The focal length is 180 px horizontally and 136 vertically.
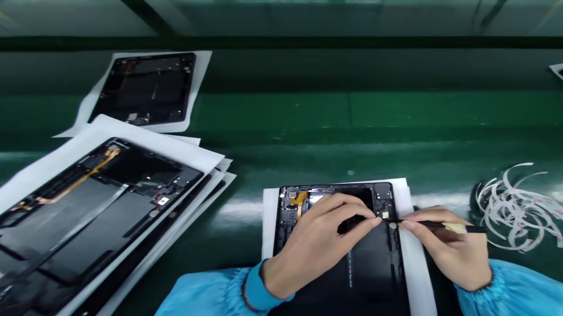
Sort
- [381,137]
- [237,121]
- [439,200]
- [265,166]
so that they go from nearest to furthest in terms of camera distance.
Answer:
[439,200] → [381,137] → [265,166] → [237,121]

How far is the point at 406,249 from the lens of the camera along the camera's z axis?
184mm

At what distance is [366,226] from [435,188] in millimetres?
136

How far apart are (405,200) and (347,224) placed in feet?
0.289

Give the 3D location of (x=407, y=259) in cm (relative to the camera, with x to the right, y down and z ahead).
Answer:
(14.4, 16.6, 18.0)

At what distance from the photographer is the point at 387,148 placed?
0.260 meters

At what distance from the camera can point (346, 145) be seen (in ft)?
0.951

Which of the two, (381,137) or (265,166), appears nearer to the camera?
(381,137)

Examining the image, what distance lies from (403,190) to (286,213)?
6.52 inches

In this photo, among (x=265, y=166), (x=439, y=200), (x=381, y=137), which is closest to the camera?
(x=439, y=200)

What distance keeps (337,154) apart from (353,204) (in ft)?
0.403

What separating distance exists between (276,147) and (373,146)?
0.164m

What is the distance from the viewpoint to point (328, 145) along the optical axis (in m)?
0.302

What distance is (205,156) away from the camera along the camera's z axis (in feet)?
1.029

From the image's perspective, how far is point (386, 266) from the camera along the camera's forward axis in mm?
189

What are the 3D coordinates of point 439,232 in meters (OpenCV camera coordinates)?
(0.188, 0.128, 0.173)

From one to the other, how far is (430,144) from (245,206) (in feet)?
1.044

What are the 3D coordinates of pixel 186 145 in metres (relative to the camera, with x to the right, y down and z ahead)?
(-0.122, -0.023, 0.335)

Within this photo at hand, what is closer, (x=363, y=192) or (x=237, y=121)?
(x=363, y=192)

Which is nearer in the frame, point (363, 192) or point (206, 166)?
point (363, 192)

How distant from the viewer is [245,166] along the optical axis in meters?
0.343

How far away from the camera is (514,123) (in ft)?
0.641

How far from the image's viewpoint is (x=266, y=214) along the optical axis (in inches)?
10.65
